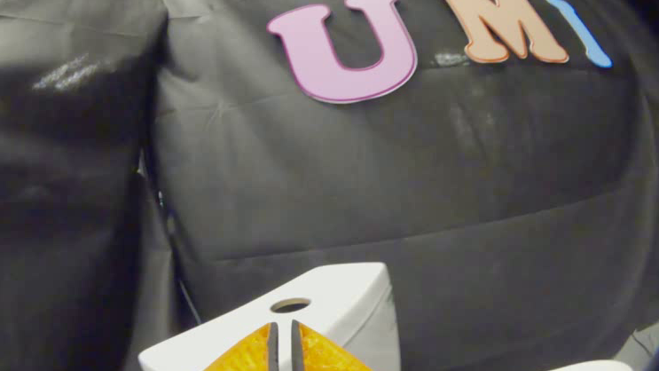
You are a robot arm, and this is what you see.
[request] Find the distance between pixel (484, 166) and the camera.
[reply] 0.507 m
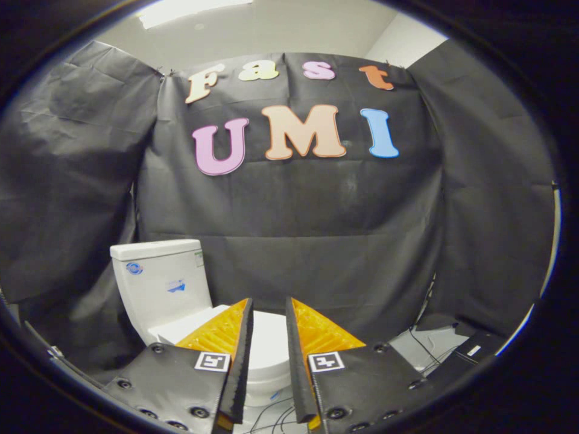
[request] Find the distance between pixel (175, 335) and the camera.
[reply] 0.380 m
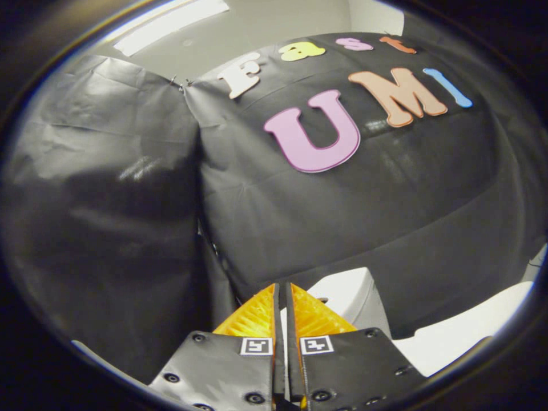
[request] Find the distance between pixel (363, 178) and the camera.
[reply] 0.502 m
